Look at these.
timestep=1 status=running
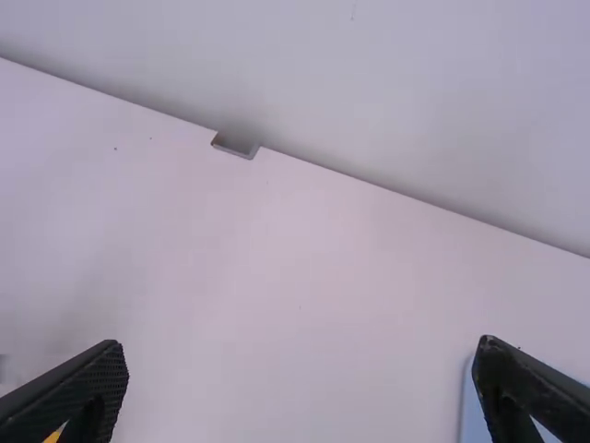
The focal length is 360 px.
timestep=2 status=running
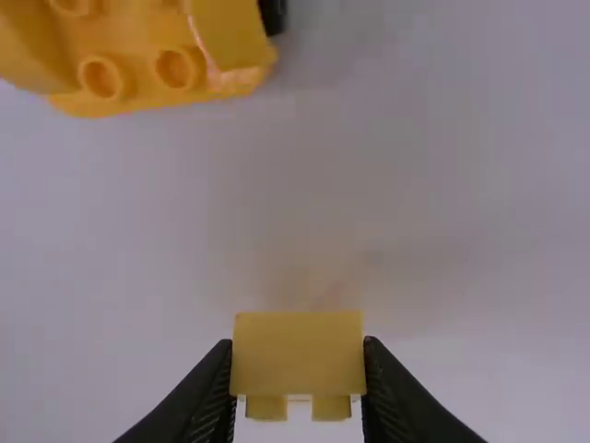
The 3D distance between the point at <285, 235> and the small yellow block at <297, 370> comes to 1.7 in.
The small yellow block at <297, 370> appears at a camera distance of 3.4 in.
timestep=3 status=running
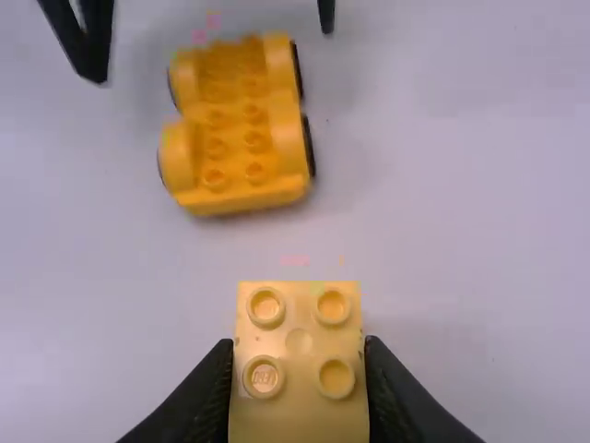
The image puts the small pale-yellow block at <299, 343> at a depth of 3.4 in.
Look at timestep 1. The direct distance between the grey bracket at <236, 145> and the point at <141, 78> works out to 6.6 in.
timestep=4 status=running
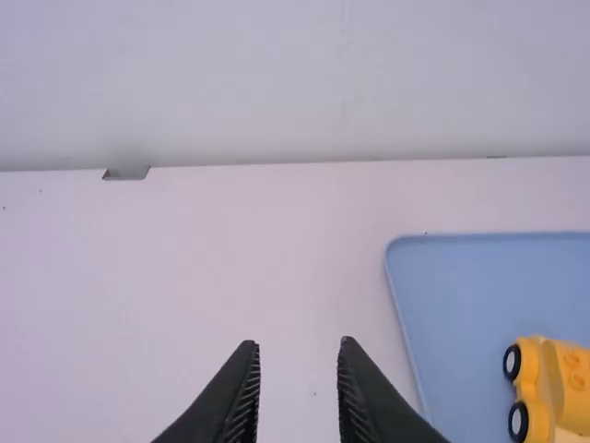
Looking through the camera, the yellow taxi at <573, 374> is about 10.1 in away.
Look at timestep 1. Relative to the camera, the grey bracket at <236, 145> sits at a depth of 20.6 in.
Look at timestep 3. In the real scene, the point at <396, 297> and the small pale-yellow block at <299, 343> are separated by 2.1 in, point to point.
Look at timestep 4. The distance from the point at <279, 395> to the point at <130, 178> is 15.3 in.
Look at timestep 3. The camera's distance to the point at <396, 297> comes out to 5.0 in.
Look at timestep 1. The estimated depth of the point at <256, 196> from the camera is 18.5 in.
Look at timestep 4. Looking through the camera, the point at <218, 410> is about 2.4 in away.
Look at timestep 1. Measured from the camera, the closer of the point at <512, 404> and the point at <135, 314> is the point at <512, 404>.
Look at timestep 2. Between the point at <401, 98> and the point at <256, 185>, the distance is 1.8 in.
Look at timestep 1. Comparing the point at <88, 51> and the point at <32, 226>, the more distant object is the point at <88, 51>.
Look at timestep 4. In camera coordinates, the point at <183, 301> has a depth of 14.5 in.
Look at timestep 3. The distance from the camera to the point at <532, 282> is 4.9 in.
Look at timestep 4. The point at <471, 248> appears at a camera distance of 16.5 in.
